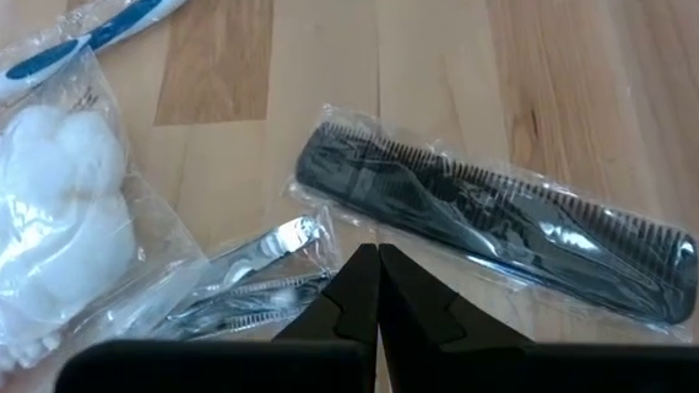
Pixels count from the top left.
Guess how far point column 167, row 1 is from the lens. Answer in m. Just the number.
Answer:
0.164
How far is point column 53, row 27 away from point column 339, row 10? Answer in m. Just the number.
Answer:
0.128
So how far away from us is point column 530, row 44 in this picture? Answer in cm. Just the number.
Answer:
14.7
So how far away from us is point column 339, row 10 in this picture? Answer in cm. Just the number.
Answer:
16.0
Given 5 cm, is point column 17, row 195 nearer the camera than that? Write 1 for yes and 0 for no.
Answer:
0
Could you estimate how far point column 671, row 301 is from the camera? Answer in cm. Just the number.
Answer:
11.5
